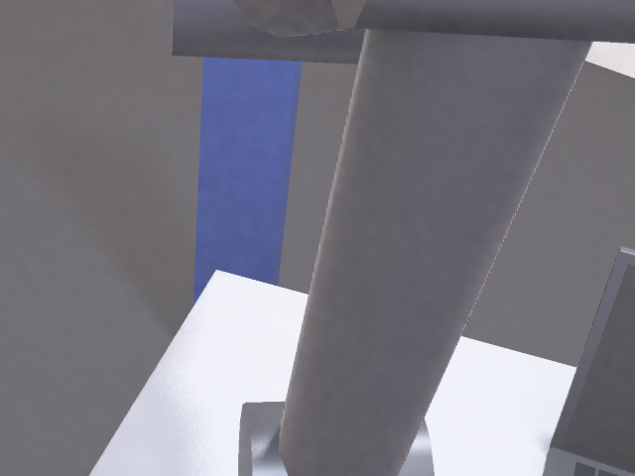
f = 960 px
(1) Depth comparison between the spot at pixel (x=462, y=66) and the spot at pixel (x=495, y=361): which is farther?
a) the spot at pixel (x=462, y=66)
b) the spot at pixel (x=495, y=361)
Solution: b
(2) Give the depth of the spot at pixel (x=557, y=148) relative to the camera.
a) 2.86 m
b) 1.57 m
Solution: a
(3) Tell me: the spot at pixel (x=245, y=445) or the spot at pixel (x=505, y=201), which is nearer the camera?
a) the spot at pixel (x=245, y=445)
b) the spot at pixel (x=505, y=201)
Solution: b
